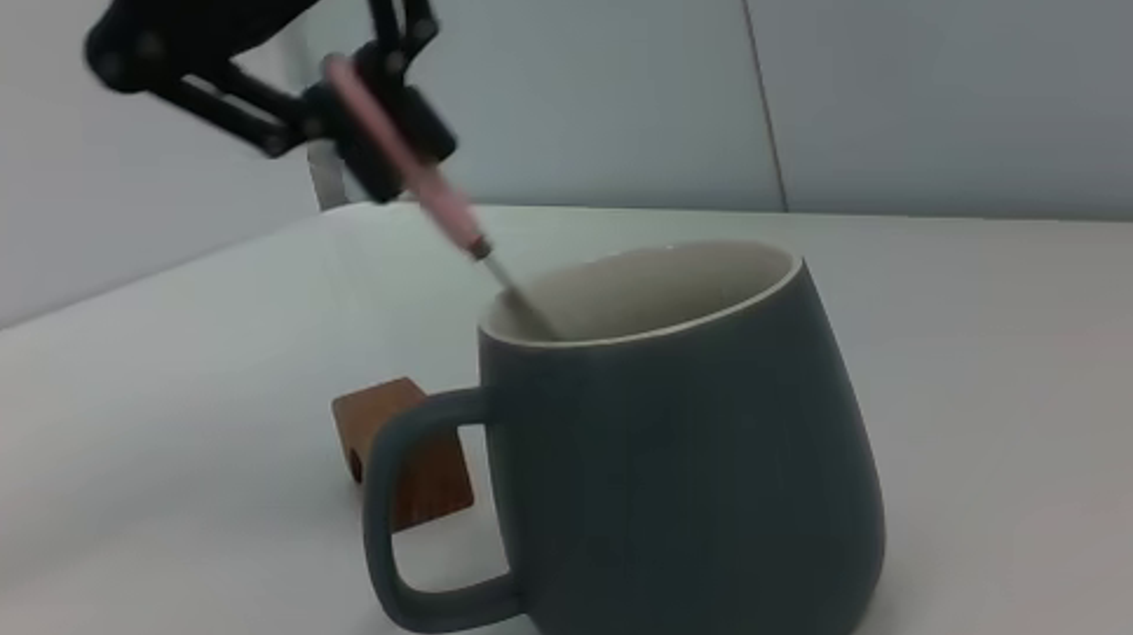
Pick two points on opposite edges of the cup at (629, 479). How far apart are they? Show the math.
Real span ≈ 12.1 cm
Opposite edges: (363, 516), (870, 446)
Span in the image = √((870 − 363)² + (516 − 446)²) = 512 px
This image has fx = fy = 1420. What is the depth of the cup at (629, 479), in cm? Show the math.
Depth = focal length × real span / span in the image = 1420 × 12.1 / 512 = 33.6 cm
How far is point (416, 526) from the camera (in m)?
0.455
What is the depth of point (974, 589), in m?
0.347
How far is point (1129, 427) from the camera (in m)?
0.411
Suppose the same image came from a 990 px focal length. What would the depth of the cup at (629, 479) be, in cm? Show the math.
Depth = focal length × real span / span in the image = 990 × 12.1 / 512 = 23.4 cm
